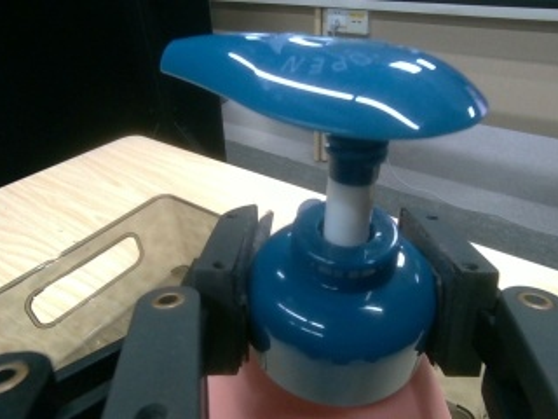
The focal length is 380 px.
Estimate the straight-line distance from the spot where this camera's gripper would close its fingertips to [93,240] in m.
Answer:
0.207

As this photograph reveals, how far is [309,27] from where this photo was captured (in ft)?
4.916

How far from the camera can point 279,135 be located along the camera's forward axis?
213.7 cm

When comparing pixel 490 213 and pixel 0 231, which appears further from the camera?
pixel 490 213

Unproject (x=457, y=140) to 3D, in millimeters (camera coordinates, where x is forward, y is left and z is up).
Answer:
(2011, -967, 373)

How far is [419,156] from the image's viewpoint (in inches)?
74.96

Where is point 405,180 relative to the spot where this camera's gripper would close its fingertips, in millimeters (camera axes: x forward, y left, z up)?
(1612, -569, 139)

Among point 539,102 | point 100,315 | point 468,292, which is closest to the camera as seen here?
point 468,292

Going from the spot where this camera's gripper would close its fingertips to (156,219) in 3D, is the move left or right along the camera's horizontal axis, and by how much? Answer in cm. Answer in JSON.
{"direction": "left", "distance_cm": 10.9}

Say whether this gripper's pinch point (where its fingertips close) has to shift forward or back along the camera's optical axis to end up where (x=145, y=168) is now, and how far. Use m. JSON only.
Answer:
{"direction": "forward", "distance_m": 0.394}

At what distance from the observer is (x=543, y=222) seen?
56.28 inches

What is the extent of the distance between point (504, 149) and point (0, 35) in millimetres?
2082

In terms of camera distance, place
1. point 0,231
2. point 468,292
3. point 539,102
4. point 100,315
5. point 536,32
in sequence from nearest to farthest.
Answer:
point 468,292
point 100,315
point 0,231
point 536,32
point 539,102

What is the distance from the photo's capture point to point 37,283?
241 mm

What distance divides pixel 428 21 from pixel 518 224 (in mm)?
831

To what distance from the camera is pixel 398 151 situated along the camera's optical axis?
194.9 cm

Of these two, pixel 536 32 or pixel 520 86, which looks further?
pixel 520 86

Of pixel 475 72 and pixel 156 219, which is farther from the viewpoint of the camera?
pixel 475 72

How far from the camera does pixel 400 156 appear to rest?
190.3cm

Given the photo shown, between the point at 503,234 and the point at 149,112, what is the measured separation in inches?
53.49

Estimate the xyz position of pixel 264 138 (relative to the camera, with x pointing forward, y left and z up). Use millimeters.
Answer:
(2120, 81, 394)

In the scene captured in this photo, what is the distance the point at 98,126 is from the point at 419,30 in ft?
3.591

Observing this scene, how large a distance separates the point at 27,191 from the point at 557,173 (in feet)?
6.679

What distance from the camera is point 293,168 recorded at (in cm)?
183.0

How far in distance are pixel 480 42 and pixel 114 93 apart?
3.858ft

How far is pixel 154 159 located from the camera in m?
0.527

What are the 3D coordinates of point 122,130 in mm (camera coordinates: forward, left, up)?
(1228, 499, 254)
